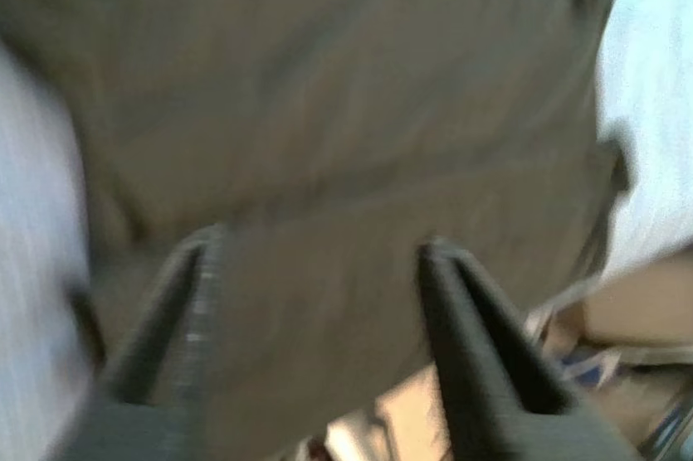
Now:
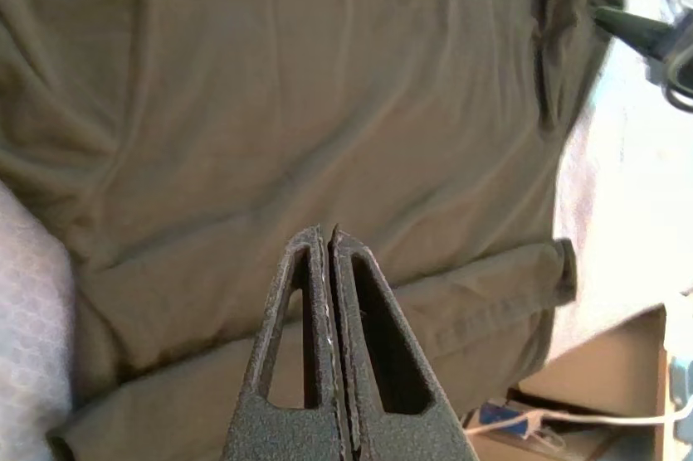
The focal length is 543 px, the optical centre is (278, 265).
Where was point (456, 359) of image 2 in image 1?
[503, 254]
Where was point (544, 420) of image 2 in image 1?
[621, 367]
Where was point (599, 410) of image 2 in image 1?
[677, 342]
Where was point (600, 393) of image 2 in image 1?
[676, 323]
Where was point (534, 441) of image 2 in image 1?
[609, 385]
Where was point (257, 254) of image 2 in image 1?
[269, 124]
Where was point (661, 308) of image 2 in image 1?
out of view
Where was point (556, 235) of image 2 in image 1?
[606, 125]
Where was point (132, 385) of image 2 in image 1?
[147, 245]
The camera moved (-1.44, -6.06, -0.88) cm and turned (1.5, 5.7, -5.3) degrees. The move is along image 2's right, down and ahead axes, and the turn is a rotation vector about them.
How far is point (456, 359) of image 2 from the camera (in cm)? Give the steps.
Match in image 1: (503, 254)
Lens distortion: small
Without the rotation = (503, 254) rotated by (-1.5, -5.7, 5.3) degrees = (442, 286)
Parallax in y = 286 - 359 = -73 px
Pixels from centre = 286 - 265 = 21 px
Depth = (focal length × move down - pixels from centre × move ahead) / parallax = (543 × (-6.06) - 21 × (-0.88)) / (-73) = (-3290.58 - (-18.48)) / (-73) = -3272.1 / (-73) = 44.8 cm
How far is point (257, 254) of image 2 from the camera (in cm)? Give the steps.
Match in image 1: (269, 124)
Lens distortion: small
Without the rotation = (269, 124) rotated by (-1.5, -5.7, 5.3) degrees = (227, 136)
Parallax in y = 136 - 254 = -118 px
Pixels from centre = 136 - 265 = -129 px
Depth = (focal length × move down - pixels from centre × move ahead) / parallax = (543 × (-6.06) - (-129) × (-0.88)) / (-118) = (-3290.58 - 113.52) / (-118) = -3404.1 / (-118) = 28.8 cm
